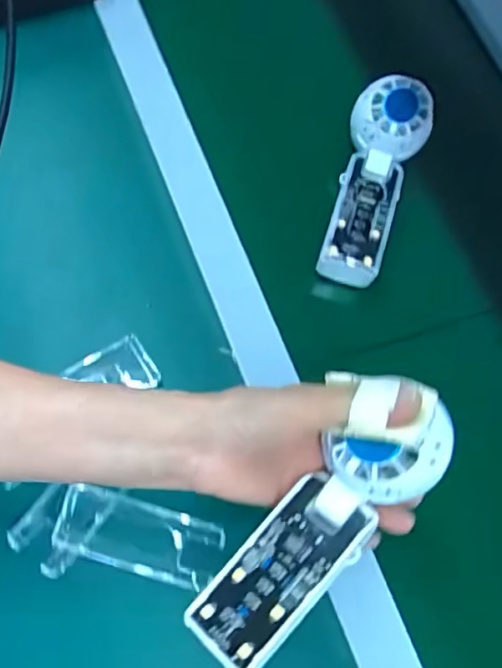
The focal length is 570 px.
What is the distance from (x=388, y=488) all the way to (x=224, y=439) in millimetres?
84

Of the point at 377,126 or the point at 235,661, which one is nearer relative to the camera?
the point at 235,661

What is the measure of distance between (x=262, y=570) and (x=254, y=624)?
27 millimetres

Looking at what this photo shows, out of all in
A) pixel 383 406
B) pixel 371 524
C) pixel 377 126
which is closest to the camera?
pixel 383 406

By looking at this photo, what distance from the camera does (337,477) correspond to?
0.302 m

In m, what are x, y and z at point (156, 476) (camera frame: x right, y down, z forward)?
(-0.048, 0.074, 0.281)

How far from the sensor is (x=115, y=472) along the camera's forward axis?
279 mm

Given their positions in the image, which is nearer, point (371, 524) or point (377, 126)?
point (371, 524)

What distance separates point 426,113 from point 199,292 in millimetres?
223

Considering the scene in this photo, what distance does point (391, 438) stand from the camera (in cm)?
26.2

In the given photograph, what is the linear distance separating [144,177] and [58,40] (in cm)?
15.4

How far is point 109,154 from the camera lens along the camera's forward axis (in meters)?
0.518

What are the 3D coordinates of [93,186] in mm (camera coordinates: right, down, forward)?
(-143, -131, 518)

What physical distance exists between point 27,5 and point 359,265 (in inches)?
15.77

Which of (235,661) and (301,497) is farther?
(301,497)

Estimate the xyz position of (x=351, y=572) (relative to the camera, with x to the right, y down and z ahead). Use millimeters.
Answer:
(67, 160, 372)

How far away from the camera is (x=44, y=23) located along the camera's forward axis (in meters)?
0.535

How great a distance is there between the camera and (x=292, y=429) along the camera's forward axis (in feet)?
0.909

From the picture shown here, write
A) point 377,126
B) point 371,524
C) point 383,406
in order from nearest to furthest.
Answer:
point 383,406, point 371,524, point 377,126

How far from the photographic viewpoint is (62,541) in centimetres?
35.7

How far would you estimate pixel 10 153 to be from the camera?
51.4cm

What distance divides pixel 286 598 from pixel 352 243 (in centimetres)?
27.6

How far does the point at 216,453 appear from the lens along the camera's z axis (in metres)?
0.277
